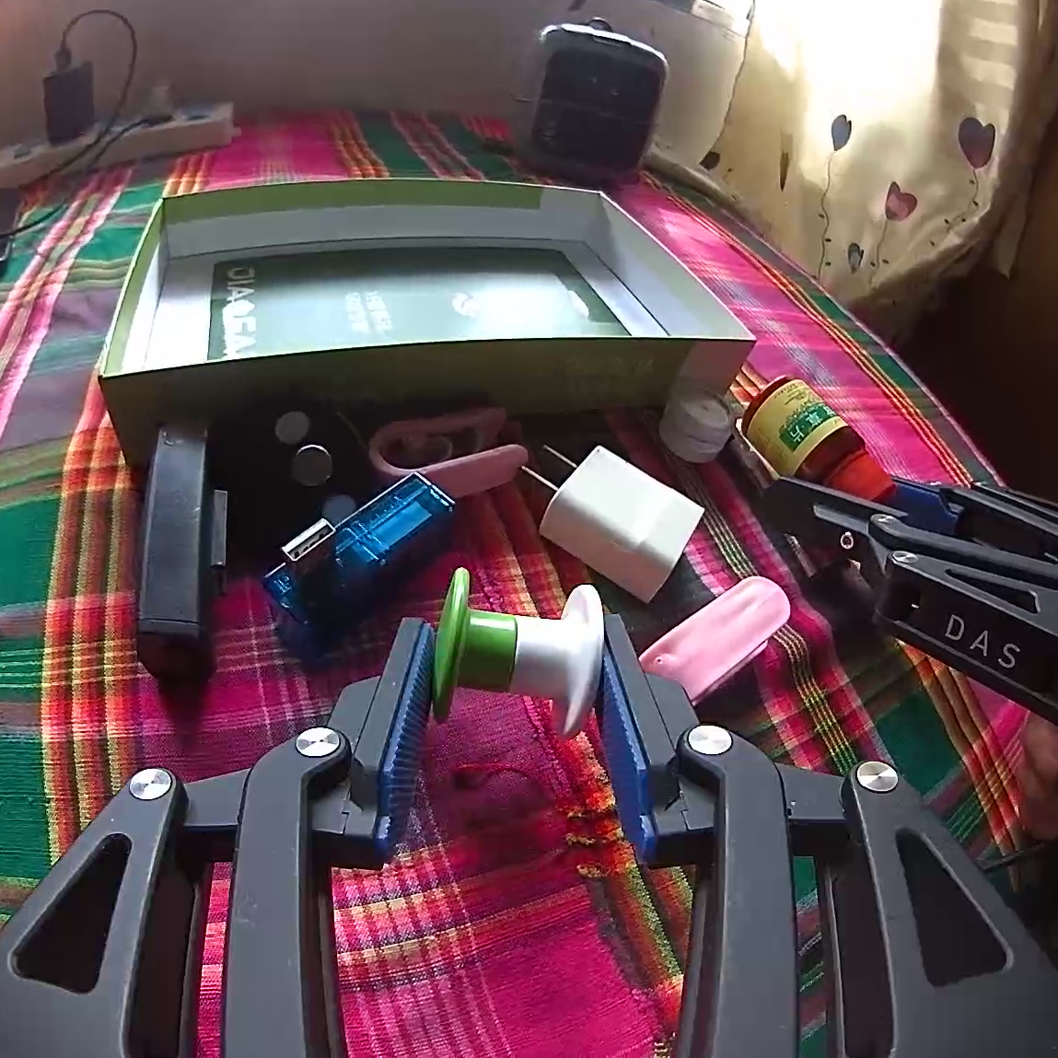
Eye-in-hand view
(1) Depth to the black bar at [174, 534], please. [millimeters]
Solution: 118mm
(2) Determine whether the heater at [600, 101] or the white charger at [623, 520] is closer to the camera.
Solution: The white charger
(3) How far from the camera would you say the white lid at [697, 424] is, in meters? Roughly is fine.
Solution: 0.20m
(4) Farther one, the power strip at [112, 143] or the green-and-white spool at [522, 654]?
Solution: The power strip
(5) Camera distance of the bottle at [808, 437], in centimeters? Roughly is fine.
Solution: 17cm
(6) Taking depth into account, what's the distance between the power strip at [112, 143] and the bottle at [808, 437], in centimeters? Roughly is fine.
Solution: 52cm
